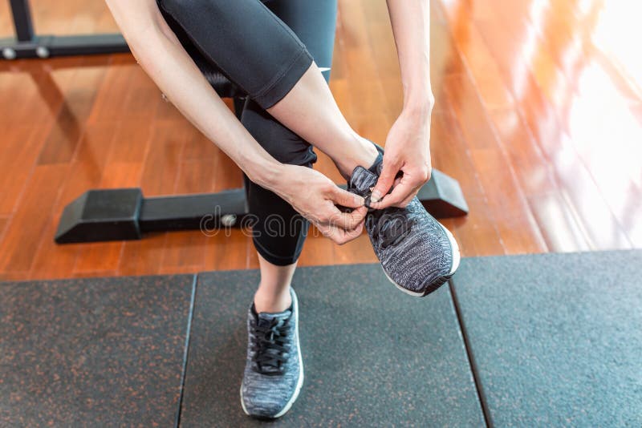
how wide the sneaker at [407, 240] is?
Answer:
10 centimetres
Tell me the distance between the camera and the sneaker at [407, 240].
Answer:
137 centimetres
